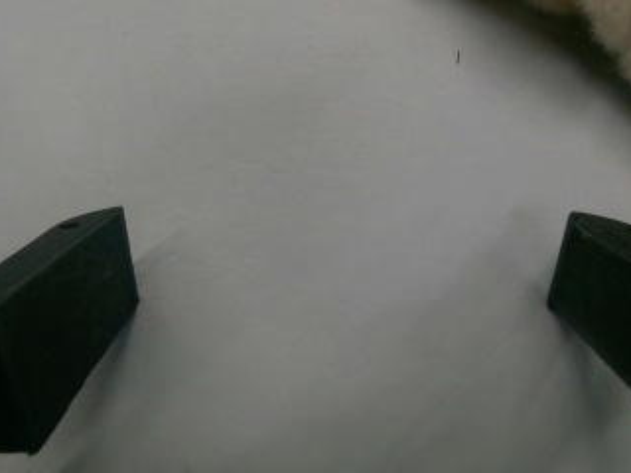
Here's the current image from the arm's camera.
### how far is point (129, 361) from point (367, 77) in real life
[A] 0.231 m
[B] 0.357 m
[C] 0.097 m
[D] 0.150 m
C

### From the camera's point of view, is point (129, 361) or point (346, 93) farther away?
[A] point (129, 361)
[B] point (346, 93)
B

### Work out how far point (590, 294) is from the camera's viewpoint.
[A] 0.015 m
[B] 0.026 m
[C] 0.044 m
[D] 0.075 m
D

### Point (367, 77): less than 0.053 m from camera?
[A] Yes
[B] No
B

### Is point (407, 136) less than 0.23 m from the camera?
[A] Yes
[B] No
A

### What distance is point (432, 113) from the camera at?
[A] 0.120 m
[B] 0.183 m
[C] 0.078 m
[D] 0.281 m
A

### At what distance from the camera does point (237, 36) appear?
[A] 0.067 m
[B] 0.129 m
B

